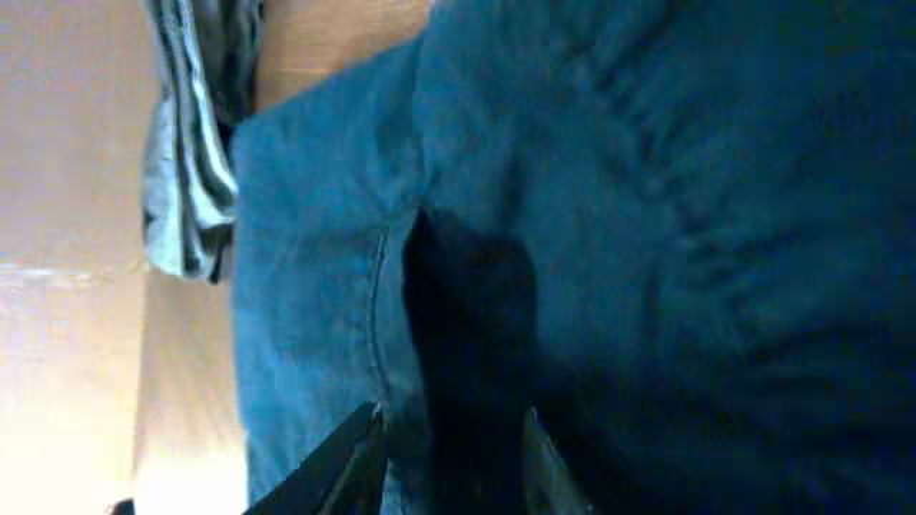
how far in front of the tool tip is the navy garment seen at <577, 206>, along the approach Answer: 0.020 metres.
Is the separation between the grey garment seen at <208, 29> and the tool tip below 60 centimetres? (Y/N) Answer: Y.
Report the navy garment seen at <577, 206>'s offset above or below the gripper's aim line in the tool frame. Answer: Up 0.040 metres.
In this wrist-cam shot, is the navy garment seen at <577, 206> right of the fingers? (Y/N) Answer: Y.
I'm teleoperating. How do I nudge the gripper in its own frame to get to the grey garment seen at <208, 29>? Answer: Left 0.154 metres / up 0.081 metres / forward 0.244 metres.
